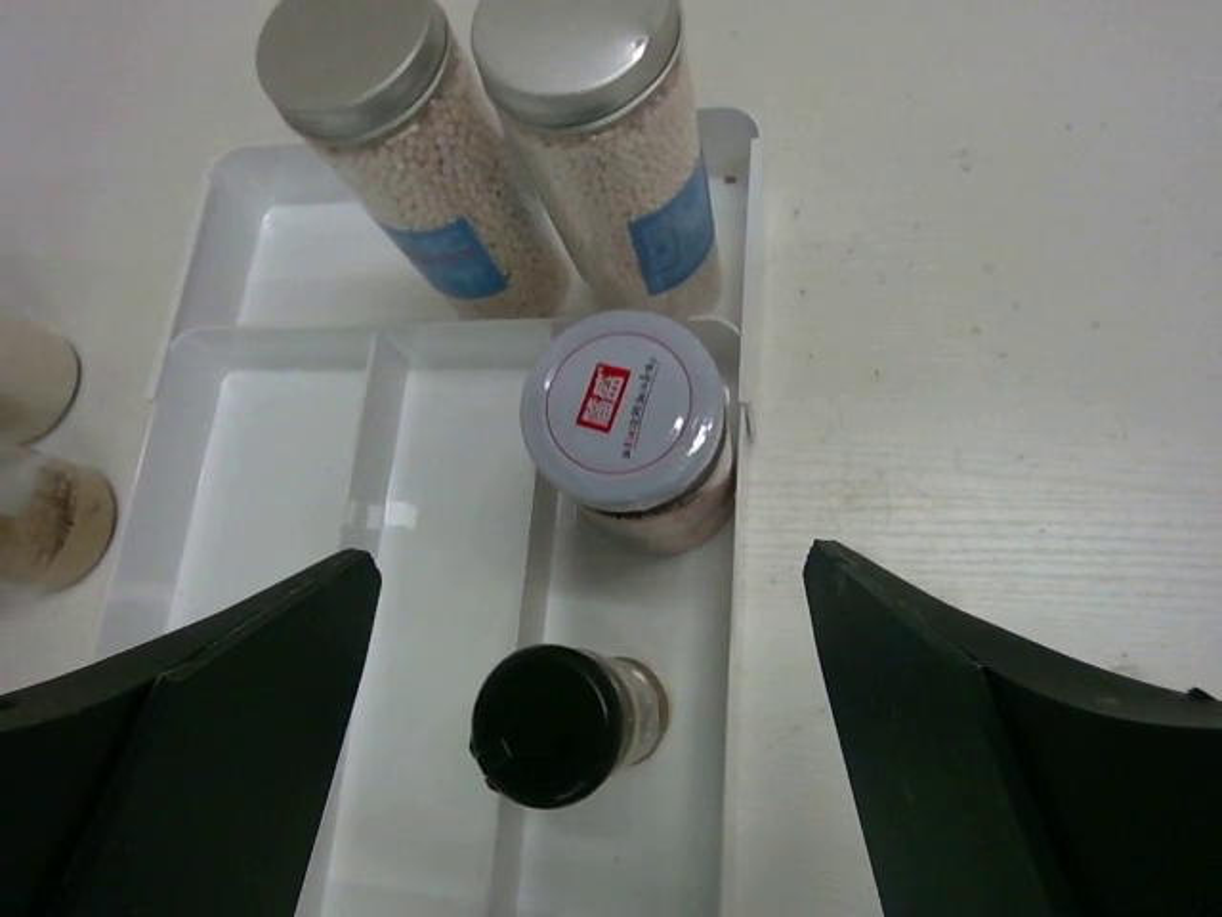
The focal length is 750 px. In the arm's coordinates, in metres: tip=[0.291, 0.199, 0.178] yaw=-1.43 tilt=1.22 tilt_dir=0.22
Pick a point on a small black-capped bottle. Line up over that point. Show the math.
Small black-capped bottle: at (550, 721)
Where the gripper would land: (692, 645)
Error right in the image ≈ -0.024 m
Error up in the image ≈ -0.029 m
Image right, in the arm's axes = (cos(yaw), sin(yaw)) = (cos(-1.43), sin(-1.43)) = (0.140, -0.990)
Image up, in the arm's axes = (-sin(yaw), cos(yaw)) = (0.990, 0.140)
Move = error right × image right + error up × image up = -0.024 × (0.140, -0.990) + (-0.029) × (0.990, 0.140) = (-0.032, 0.020) m
Target = tip + move = (0.291, 0.199) + (-0.032, 0.020) = (0.259, 0.219) m
Length of the move = √((-0.032)² + 0.020²) = 0.038 m
Lined up before the move (within 0.02 m)? 0.038 ≥ 0.02, so no
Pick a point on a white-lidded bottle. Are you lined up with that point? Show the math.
White-lidded bottle: at (629, 405)
Where the gripper would land: (692, 645)
Error right in the image ≈ -0.004 m
Error up in the image ≈ 0.060 m
Image right, in the arm's axes = (cos(yaw), sin(yaw)) = (cos(-1.43), sin(-1.43)) = (0.140, -0.990)
Image up, in the arm's axes = (-sin(yaw), cos(yaw)) = (0.990, 0.140)
Move = error right × image right + error up × image up = -0.004 × (0.140, -0.990) + 0.060 × (0.990, 0.140) = (0.059, 0.012) m
Target = tip + move = (0.291, 0.199) + (0.059, 0.012) = (0.350, 0.211) m
Length of the move = √(0.059² + 0.012²) = 0.060 m
Lined up (within 0.02 m)? 0.060 ≥ 0.02, so no
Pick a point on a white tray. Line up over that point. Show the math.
White tray: at (249, 339)
Where the gripper would land: (692, 645)
Error right in the image ≈ -0.198 m
Error up in the image ≈ 0.145 m
Image right, in the arm's axes = (cos(yaw), sin(yaw)) = (cos(-1.43), sin(-1.43)) = (0.140, -0.990)
Image up, in the arm's axes = (-sin(yaw), cos(yaw)) = (0.990, 0.140)
Move = error right × image right + error up × image up = -0.198 × (0.140, -0.990) + 0.145 × (0.990, 0.140) = (0.116, 0.216) m
Target = tip + move = (0.291, 0.199) + (0.116, 0.216) = (0.407, 0.415) m
Length of the move = √(0.116² + 0.216²) = 0.245 m
Lined up before the move (within 0.02 m)? 0.245 ≥ 0.02, so no
